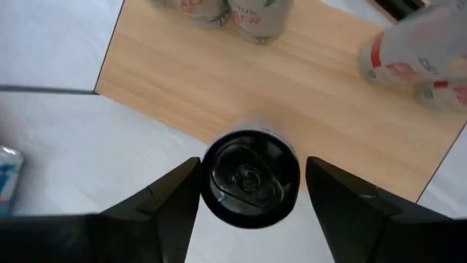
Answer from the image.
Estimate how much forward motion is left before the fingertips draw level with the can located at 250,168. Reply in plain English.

The can located at 250,168 lies ahead of the gripper tips, along the gripper axis, by 0.015 m.

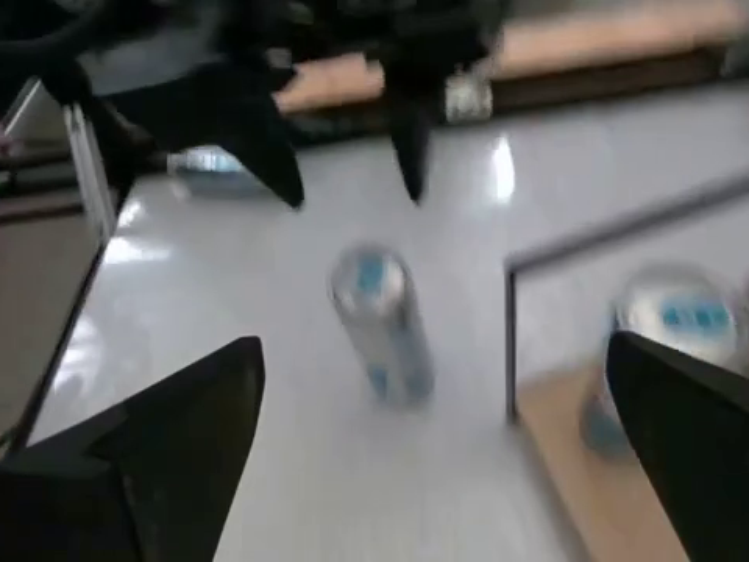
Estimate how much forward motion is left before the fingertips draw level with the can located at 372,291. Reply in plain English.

The can located at 372,291 lies ahead of the gripper tips, along the gripper axis, by 0.183 m.

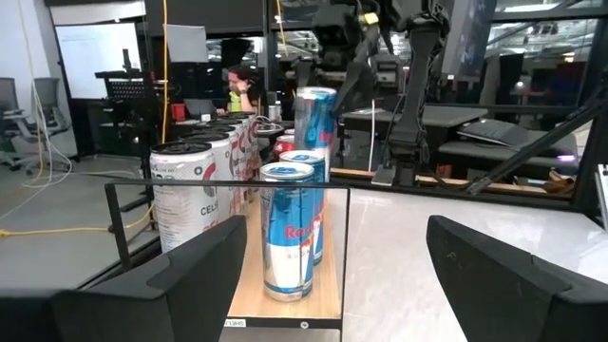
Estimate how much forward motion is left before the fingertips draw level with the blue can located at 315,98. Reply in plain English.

The blue can located at 315,98 lies ahead of the gripper tips, along the gripper axis, by 0.279 m.

